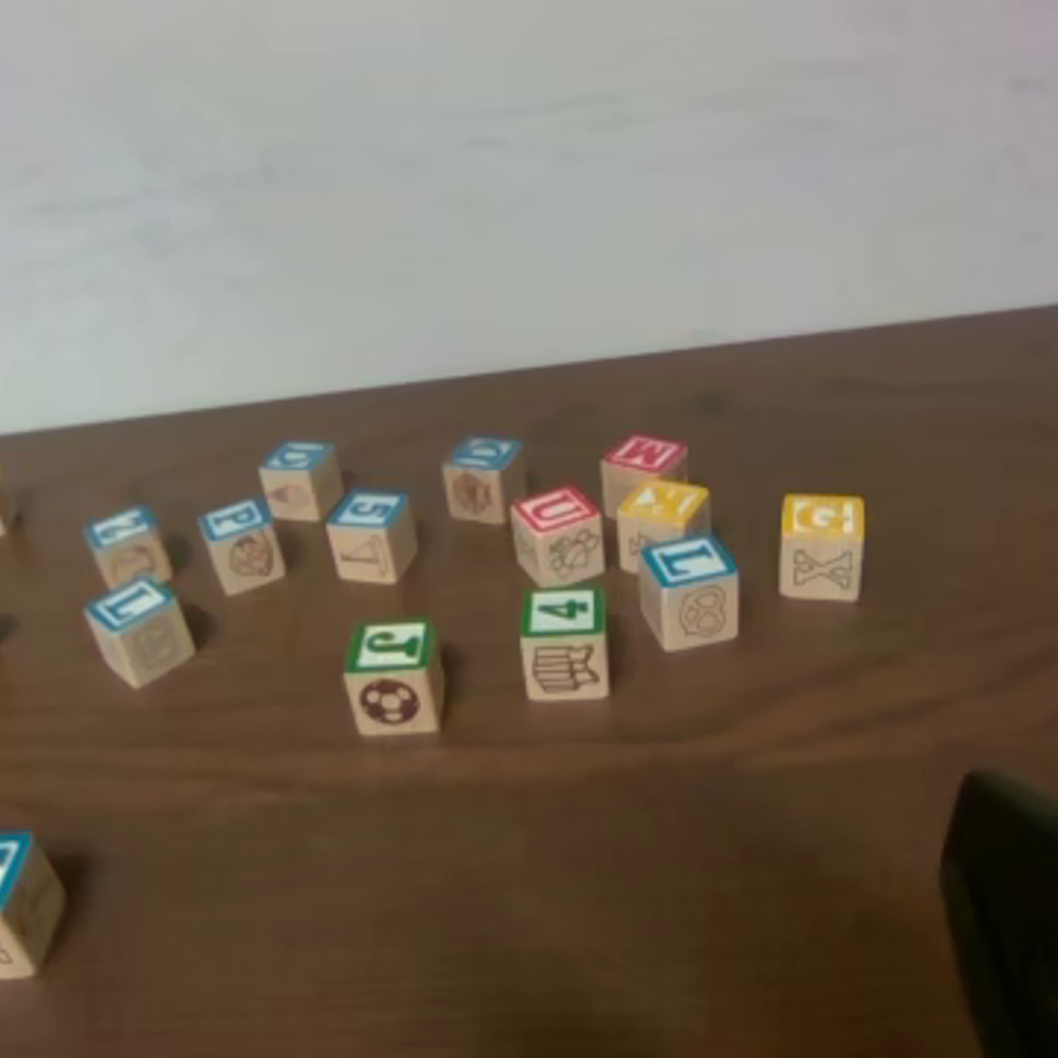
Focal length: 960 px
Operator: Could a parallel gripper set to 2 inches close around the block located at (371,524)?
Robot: Yes.
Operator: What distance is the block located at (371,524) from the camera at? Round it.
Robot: 42 centimeters.
